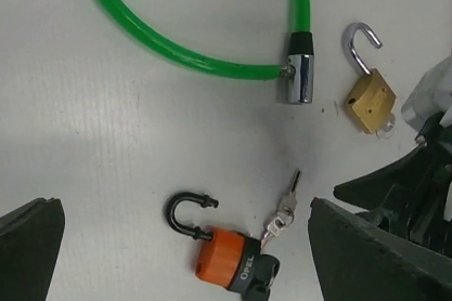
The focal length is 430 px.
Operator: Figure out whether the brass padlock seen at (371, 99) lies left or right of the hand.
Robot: Going by the photo, right.
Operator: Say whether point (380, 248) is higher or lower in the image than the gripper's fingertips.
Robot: Point (380, 248) is lower in the image.
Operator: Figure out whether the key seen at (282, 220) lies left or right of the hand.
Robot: Going by the photo, right.
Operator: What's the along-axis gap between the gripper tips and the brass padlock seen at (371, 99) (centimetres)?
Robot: Roughly 20.4 cm.
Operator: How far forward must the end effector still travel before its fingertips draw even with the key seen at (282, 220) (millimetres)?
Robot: 112 mm along the approach axis.
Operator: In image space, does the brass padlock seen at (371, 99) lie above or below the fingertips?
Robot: The brass padlock seen at (371, 99) appears above the fingertips in the image.
